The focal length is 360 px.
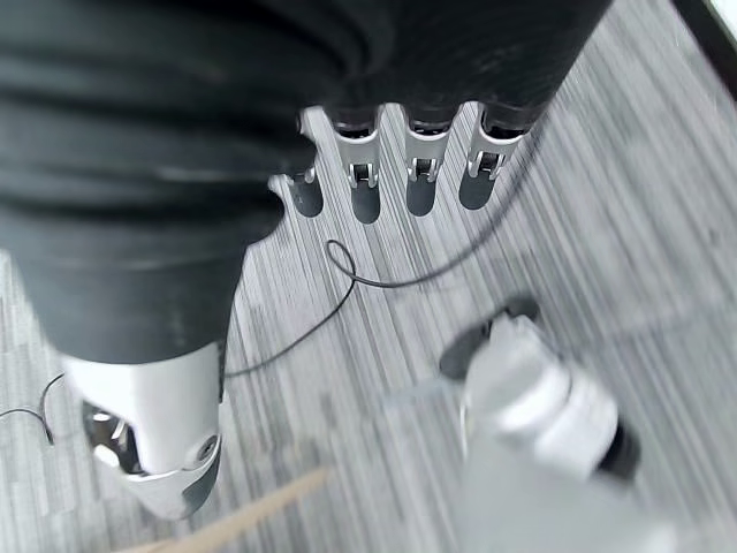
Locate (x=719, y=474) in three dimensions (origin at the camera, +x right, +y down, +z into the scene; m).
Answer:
(0.474, 0.233, 0.462)

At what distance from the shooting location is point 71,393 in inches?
35.28

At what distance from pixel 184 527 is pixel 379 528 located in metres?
0.412

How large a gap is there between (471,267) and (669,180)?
0.973 feet

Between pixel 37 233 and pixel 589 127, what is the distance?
2.333 feet

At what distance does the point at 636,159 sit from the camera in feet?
1.785

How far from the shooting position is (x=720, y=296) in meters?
0.489

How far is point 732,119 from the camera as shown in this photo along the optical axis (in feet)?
1.675

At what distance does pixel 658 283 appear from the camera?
51.5cm

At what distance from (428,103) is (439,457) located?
0.599 m

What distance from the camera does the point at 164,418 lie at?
75 mm

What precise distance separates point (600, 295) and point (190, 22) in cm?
62.8

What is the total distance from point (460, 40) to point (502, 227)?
22.83 inches

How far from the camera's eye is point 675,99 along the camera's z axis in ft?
1.766

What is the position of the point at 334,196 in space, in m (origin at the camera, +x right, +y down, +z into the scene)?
(-0.030, -0.186, 0.701)

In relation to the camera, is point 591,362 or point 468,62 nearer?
point 468,62

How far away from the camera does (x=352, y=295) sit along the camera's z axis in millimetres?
667

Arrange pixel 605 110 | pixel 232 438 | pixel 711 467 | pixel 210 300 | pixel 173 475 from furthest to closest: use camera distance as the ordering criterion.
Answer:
pixel 232 438
pixel 605 110
pixel 711 467
pixel 173 475
pixel 210 300

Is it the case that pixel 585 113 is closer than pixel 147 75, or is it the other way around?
pixel 147 75

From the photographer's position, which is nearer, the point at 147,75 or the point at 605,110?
the point at 147,75

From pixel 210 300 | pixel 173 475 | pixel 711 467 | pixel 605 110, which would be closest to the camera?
pixel 210 300

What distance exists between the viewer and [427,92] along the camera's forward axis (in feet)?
0.256

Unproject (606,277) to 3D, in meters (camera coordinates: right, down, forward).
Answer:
(0.373, -0.024, 0.537)
